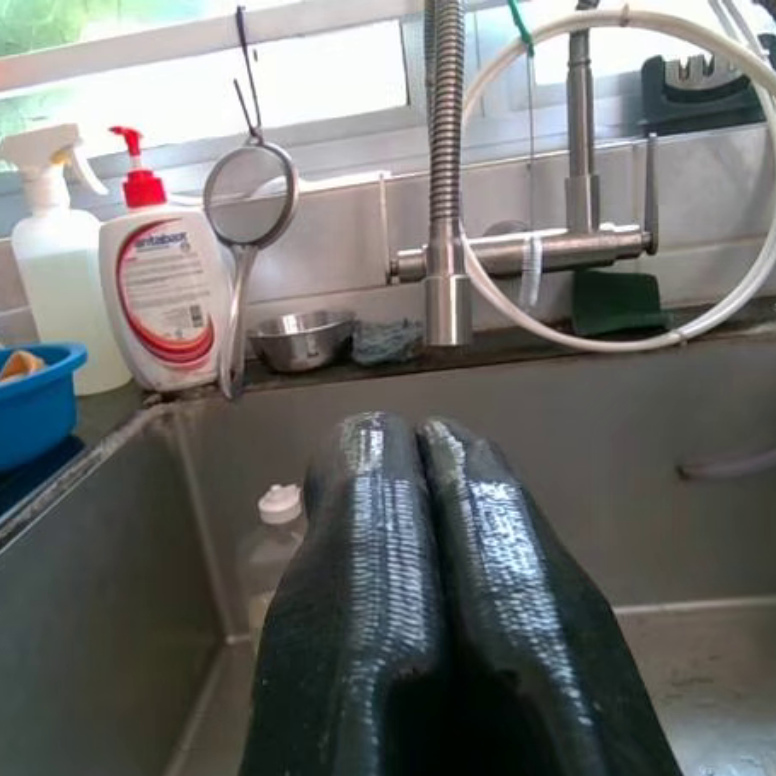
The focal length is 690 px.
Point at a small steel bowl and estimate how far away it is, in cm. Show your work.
Pixel: (299, 341)
Endpoints: (254, 349), (352, 334)
Apparent size = sqrt((352 - 254)^2 + (349 - 334)^2) = 99 px
Real size: about 7.4 cm
Distance = focal length * real size / apparent size = 690 * 7.4 / 99 = 51.6 cm
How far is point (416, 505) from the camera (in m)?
0.073
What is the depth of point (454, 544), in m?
0.068
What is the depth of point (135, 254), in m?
0.498
